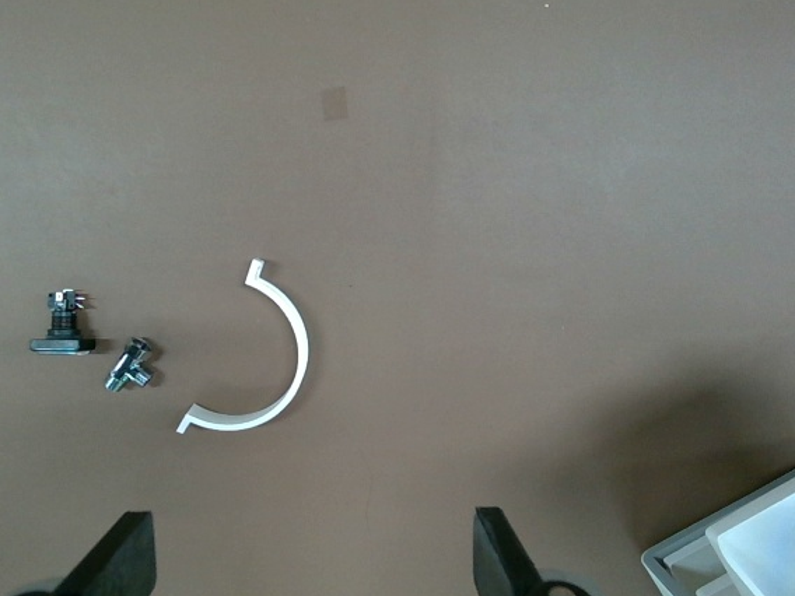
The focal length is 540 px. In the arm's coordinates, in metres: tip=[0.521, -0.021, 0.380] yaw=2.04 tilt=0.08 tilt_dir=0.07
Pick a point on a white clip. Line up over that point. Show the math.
White clip: at (199, 416)
Where the gripper would land: (353, 315)
Error right in the image: about -0.160 m
Error up in the image: about -0.101 m
Image right, in the arm's axes = (cos(yaw), sin(yaw)) = (cos(2.04), sin(2.04)) = (-0.452, 0.892)
Image up, in the arm's axes = (-sin(yaw), cos(yaw)) = (-0.892, -0.452)
Move = error right * image right + error up * image up = -0.160 * (-0.452, 0.892) + (-0.101) * (-0.892, -0.452) = (0.162, -0.097) m
Target = tip + move = (0.521, -0.021) + (0.162, -0.097) = (0.683, -0.118) m
Distance to move = sqrt(0.162^2 + (-0.097)^2) = 0.189 m
Lined up before moving (within 0.02 m)? 0.189 >= 0.02, so no
